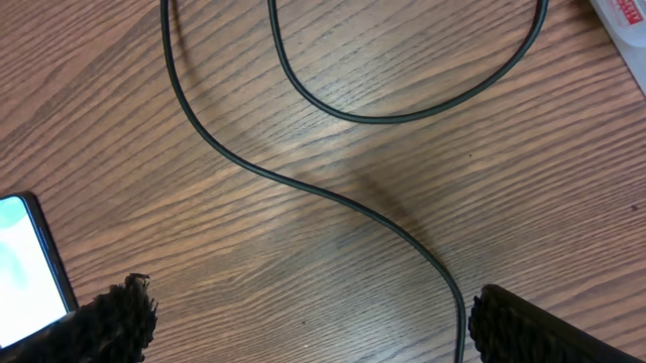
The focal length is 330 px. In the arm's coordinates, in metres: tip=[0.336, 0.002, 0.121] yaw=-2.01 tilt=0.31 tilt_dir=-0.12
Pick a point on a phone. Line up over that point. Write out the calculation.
Phone: pixel (36, 296)
Where the gripper would land: (340, 205)
Error right in the picture: about -0.237 m
Error up in the picture: about -0.081 m
Picture right, in the arm's axes = (cos(yaw), sin(yaw)) = (cos(-2.01), sin(-2.01)) = (-0.425, -0.905)
Picture up, in the arm's axes = (-sin(yaw), cos(yaw)) = (0.905, -0.425)
Move = error right * picture right + error up * picture up = -0.237 * (-0.425, -0.905) + (-0.081) * (0.905, -0.425) = (0.027, 0.249) m
Goal = tip + move = (0.336, 0.002) + (0.027, 0.249) = (0.363, 0.251) m
Distance to move = sqrt(0.027^2 + 0.249^2) = 0.250 m
Already lined up (within 0.02 m)? 0.250 >= 0.02, so no
